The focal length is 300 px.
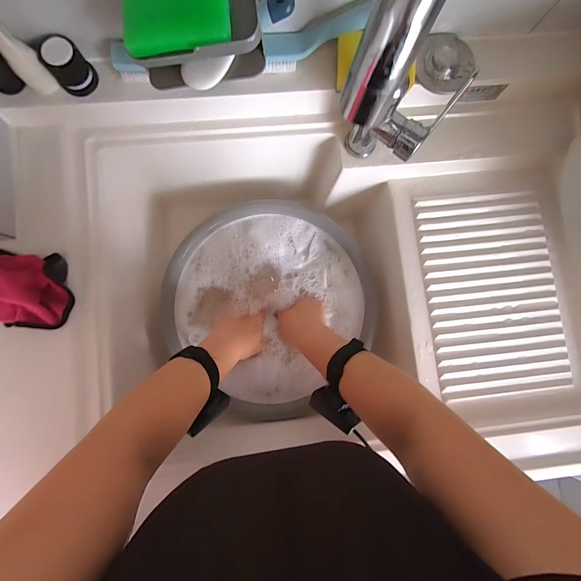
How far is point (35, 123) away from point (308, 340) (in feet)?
1.639

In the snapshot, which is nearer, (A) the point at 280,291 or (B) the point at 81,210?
(B) the point at 81,210

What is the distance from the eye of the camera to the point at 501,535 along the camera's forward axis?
0.609 ft

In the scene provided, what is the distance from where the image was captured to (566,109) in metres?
0.465

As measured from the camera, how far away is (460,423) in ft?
0.898

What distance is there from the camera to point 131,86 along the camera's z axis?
39.4 cm

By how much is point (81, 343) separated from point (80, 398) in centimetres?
7.4

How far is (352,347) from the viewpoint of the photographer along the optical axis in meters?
0.398

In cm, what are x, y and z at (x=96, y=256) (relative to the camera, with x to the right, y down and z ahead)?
(-28.1, -4.9, 43.2)

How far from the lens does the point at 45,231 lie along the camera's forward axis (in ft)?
1.357

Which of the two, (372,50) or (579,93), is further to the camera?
(579,93)

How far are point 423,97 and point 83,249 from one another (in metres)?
0.528

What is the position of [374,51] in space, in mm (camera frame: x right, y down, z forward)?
(106, -302, 375)

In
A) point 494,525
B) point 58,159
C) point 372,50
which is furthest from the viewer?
point 58,159

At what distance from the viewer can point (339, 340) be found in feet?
1.499

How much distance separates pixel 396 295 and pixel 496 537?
34.7 centimetres

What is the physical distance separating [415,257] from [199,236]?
0.375 m

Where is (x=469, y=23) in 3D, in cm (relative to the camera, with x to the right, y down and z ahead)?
(28.2, -42.1, 46.9)

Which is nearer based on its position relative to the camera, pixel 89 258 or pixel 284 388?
pixel 89 258

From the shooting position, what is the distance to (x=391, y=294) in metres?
0.513

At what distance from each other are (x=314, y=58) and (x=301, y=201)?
26.4cm

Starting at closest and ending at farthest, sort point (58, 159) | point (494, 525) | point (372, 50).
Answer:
point (494, 525) → point (372, 50) → point (58, 159)

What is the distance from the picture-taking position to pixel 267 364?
0.540 meters
